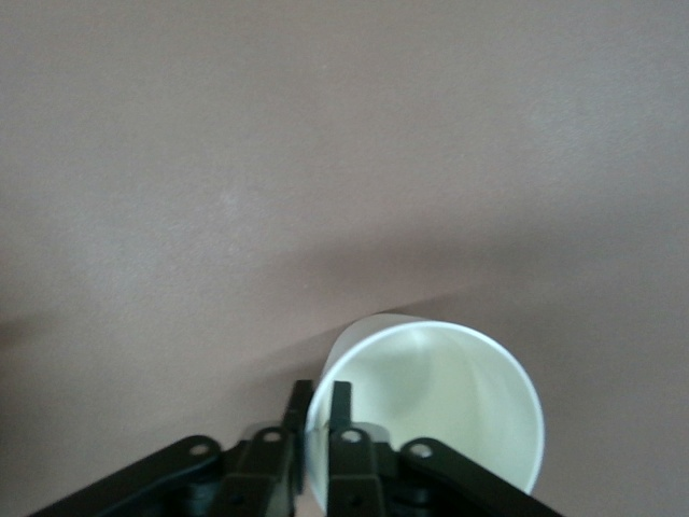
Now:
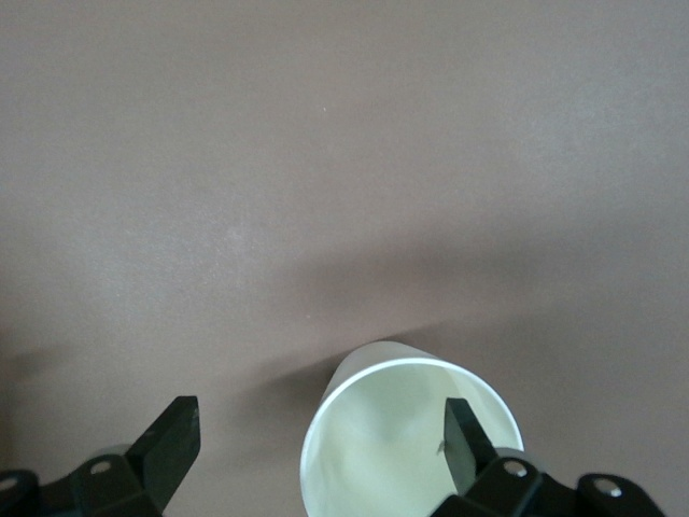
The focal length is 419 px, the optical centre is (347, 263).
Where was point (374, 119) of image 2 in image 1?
[376, 77]
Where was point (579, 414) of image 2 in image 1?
[587, 390]
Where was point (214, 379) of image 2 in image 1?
[206, 351]
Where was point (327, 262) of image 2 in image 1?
[326, 229]
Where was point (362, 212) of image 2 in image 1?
[363, 177]
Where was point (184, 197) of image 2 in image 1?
[174, 158]
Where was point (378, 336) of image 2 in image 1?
[378, 308]
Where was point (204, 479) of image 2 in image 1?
hidden
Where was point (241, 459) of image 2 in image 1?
[234, 434]
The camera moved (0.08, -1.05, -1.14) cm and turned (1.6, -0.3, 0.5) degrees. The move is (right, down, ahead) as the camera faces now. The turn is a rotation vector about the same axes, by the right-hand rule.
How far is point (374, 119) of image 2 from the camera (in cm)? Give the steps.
Same point in image 1: (376, 77)
Lens distortion: small
Without the rotation = (376, 77) rotated by (-1.6, 0.3, -0.5) degrees = (376, 91)
Shift in y = 91 - 119 = -28 px
Pixels from centre = 91 - 263 = -172 px
Depth = (focal length · move down - pixels from centre · move ahead) / shift = (419 · (-1.05) - (-172) · (-1.14)) / (-28) = (-439.95 - 196.08) / (-28) = -636.03 / (-28) = 22.7 cm
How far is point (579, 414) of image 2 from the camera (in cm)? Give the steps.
Same point in image 1: (587, 390)
Lens distortion: small
Without the rotation = (587, 390) rotated by (-1.6, 0.3, -0.5) degrees = (593, 401)
Shift in x = 593 - 579 = 14 px
Pixels from centre = 593 - 347 = 246 px
Depth = (focal length · move right - pixels from centre · move ahead) / shift = (419 · 0.08 - 246 · (-1.14)) / 14 = (33.52 - (-280.44)) / 14 = 313.96 / 14 = 22.4 cm
